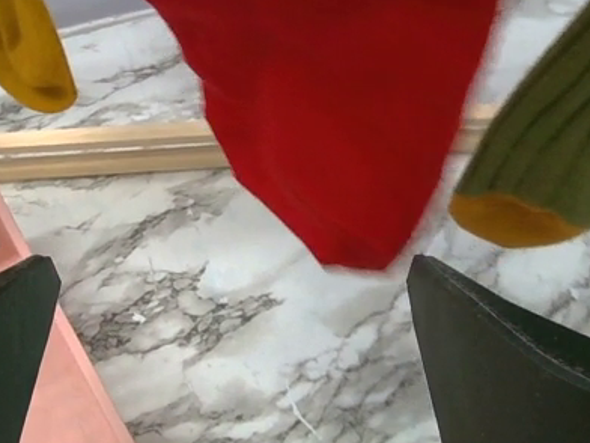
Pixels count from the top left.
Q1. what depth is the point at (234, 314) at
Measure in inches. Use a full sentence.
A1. The camera sees the point at (234, 314) at a depth of 14.9 inches.

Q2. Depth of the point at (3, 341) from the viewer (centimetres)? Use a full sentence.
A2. From where the picture was taken, the point at (3, 341) is about 11.6 centimetres away.

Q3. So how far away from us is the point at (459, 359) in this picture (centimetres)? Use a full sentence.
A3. The z-distance from the camera to the point at (459, 359) is 11.8 centimetres.

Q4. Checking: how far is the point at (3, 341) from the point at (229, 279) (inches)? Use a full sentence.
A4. The vector from the point at (3, 341) to the point at (229, 279) has a length of 10.9 inches.

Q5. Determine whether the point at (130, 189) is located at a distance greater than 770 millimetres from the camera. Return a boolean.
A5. False

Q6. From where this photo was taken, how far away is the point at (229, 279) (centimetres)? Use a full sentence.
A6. The point at (229, 279) has a depth from the camera of 39.2 centimetres.

